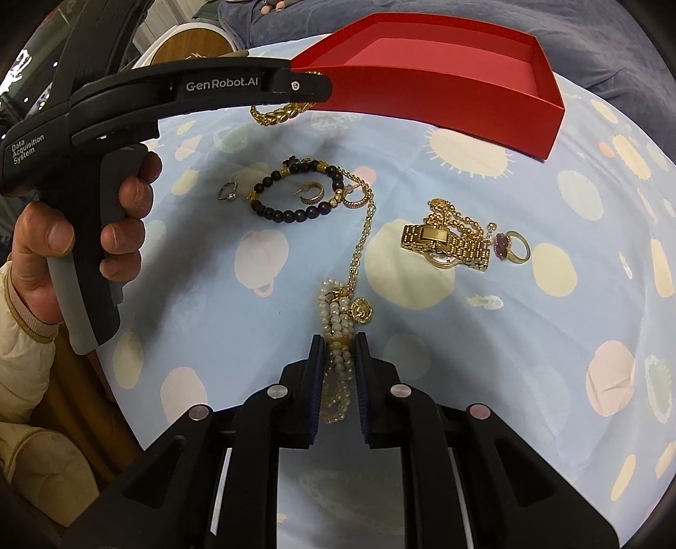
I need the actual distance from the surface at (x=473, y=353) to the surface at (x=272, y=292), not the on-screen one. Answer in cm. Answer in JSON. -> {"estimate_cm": 11.4}
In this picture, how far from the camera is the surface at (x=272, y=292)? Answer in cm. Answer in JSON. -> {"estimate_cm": 14.8}
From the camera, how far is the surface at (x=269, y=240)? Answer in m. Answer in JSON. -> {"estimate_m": 0.164}
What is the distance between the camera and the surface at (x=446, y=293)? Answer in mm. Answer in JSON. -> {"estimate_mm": 124}
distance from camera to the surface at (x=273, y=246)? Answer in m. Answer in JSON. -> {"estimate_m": 0.161}
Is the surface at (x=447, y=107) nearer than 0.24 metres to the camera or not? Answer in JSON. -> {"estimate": true}
